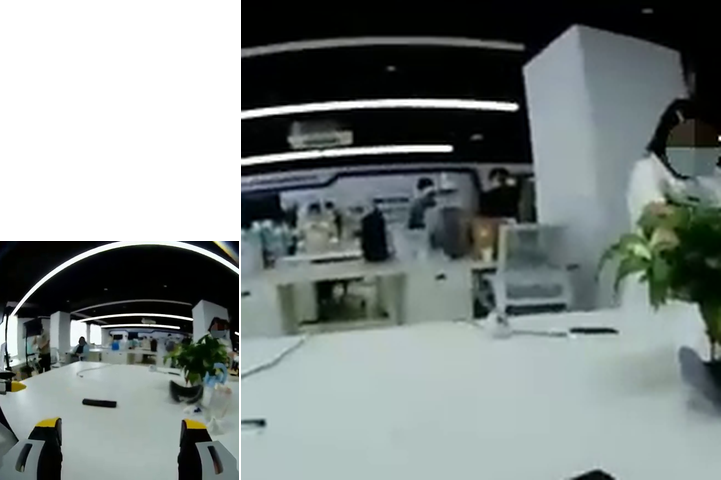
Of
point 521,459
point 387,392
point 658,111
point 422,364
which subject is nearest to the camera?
point 521,459

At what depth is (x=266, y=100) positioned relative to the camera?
166.00 inches

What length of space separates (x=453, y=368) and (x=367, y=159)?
4257 mm

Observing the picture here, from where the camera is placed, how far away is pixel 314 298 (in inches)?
148.55

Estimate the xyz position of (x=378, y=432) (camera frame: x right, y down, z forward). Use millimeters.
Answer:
(-122, 239, 532)

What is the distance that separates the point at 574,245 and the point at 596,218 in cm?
30.9

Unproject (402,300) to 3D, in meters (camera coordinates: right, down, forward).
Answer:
(-0.470, 0.365, 2.763)

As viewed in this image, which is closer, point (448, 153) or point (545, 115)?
point (545, 115)

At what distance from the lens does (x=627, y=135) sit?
308.4 centimetres

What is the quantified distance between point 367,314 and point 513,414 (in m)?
3.37

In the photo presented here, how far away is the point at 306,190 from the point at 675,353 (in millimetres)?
4249

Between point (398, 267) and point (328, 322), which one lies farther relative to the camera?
point (328, 322)

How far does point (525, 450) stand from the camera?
0.49 meters

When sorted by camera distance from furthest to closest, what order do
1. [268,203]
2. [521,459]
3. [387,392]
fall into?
[268,203] → [387,392] → [521,459]

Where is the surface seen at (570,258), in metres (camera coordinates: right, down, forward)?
(0.607, 0.111, 3.127)

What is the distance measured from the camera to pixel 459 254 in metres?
3.41

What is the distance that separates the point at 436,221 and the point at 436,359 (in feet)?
8.81

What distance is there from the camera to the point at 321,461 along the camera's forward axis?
17.78 inches

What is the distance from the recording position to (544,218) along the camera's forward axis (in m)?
3.79

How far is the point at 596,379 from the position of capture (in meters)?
0.72

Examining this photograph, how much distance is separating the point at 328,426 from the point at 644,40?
11.951ft

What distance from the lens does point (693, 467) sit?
430 mm

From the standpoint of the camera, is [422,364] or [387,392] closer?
[387,392]
